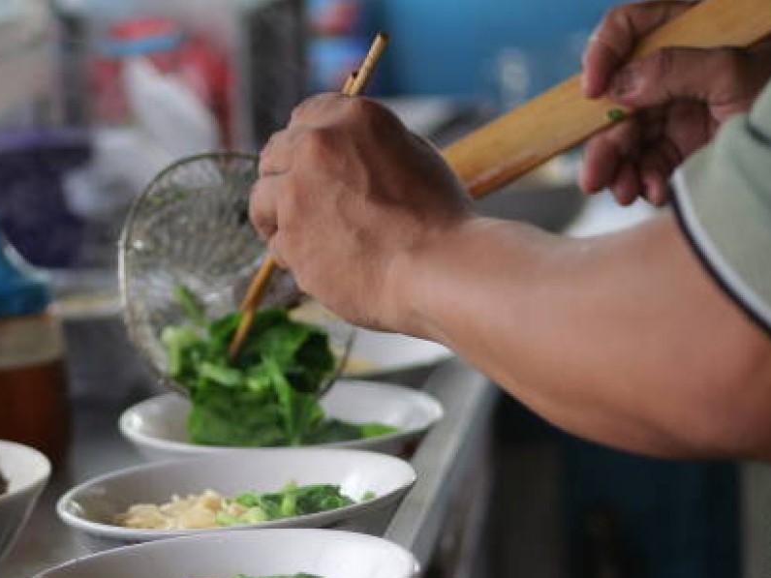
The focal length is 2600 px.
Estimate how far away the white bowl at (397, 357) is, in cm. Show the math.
Edges: (352, 346), (450, 359)
Real span ≈ 6.8 cm
Span in pixels = √((450 − 352)² + (359 − 346)²) = 99 px
Distance from the camera = focal length × real span ÷ span in pixels = 2600 × 6.8 ÷ 99 = 178.6 cm
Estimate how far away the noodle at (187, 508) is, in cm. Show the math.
Edges: (118, 523), (253, 509)
Real span ≈ 7.1 cm
Span in pixels = √((253 − 118)² + (523 − 509)²) = 136 px
Distance from the camera = focal length × real span ÷ span in pixels = 2600 × 7.1 ÷ 136 = 135.7 cm
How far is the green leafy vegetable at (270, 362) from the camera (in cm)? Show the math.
Edges: (186, 431), (391, 431)
Real span ≈ 12.1 cm
Span in pixels = 391 − 186 = 205 px
Distance from the camera = focal length × real span ÷ span in pixels = 2600 × 12.1 ÷ 205 = 153.5 cm
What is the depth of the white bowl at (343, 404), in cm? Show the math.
Edges: (119, 420), (442, 416)
Real span ≈ 19.6 cm
Span in pixels = √((442 − 119)² + (420 − 416)²) = 323 px
Distance from the camera = focal length × real span ÷ span in pixels = 2600 × 19.6 ÷ 323 = 157.8 cm
